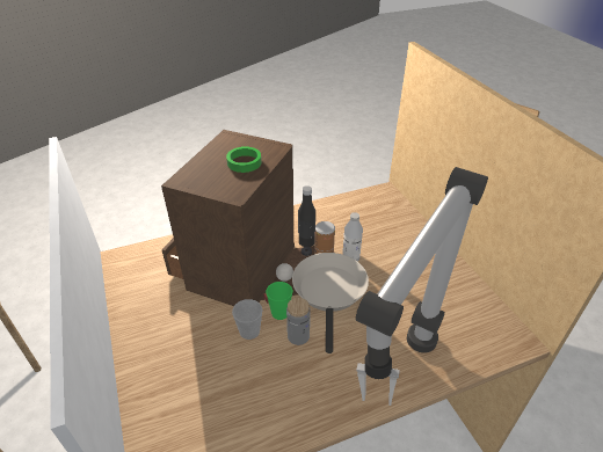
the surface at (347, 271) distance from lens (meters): 1.57
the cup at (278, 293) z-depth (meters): 1.43
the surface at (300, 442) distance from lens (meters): 1.14
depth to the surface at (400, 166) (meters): 1.87
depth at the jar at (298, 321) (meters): 1.28
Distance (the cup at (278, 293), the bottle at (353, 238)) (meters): 0.31
